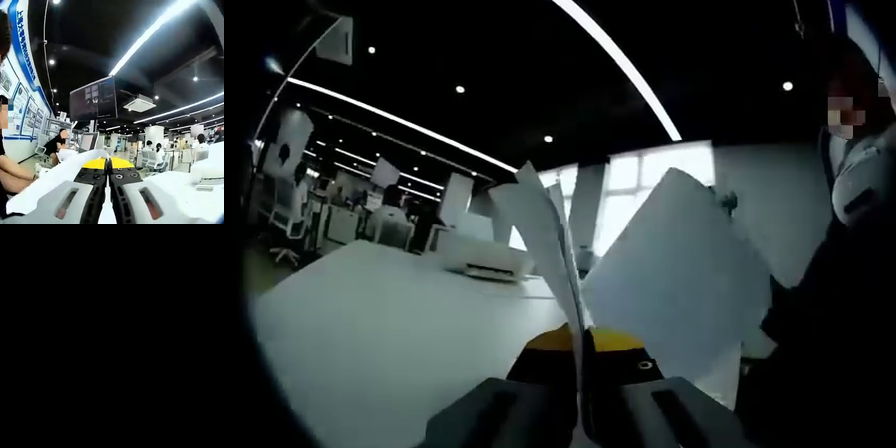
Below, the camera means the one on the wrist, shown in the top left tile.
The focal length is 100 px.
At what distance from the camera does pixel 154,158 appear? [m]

2.59 m

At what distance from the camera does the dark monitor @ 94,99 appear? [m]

0.85 m

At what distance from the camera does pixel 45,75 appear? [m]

2.53 m

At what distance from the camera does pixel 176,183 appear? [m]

0.47 m

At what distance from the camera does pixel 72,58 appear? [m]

2.09 m

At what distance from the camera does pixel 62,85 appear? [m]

3.14 m

